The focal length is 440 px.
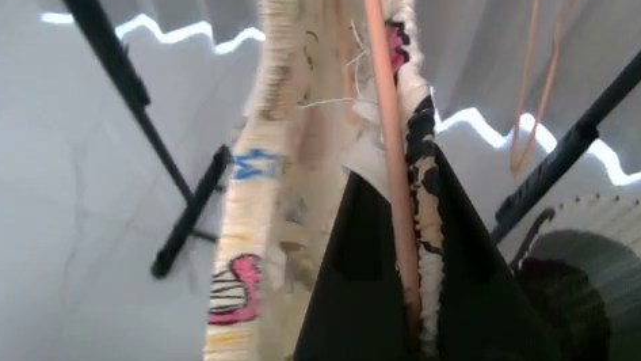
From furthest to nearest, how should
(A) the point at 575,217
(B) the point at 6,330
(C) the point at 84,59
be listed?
(C) the point at 84,59
(B) the point at 6,330
(A) the point at 575,217

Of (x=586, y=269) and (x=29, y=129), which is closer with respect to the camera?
(x=586, y=269)

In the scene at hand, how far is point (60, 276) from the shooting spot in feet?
3.67

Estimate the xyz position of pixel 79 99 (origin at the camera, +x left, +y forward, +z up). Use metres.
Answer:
(0.709, 1.336, 0.239)

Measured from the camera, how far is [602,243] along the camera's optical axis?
87.1cm

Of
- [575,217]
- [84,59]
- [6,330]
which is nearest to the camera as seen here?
[575,217]

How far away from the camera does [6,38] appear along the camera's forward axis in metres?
1.42

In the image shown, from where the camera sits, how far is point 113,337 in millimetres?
1064

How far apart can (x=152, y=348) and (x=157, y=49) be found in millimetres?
891

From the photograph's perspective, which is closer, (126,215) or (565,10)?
(565,10)

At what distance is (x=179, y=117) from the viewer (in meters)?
1.33

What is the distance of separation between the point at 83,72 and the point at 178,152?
41.9 centimetres

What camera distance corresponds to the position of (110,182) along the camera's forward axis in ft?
4.03

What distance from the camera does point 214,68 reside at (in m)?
1.41

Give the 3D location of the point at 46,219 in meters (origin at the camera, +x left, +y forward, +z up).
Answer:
(0.699, 1.181, -0.098)

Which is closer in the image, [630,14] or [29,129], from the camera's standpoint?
[630,14]

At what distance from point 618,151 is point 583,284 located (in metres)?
0.46

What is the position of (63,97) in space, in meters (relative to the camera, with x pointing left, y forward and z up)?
(0.757, 1.338, 0.247)

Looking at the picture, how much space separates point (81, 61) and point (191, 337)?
0.91 metres

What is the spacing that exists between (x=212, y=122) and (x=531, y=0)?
3.024 feet

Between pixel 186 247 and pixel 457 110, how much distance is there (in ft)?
2.88

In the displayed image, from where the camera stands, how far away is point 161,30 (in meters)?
1.44

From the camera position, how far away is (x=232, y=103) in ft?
4.46
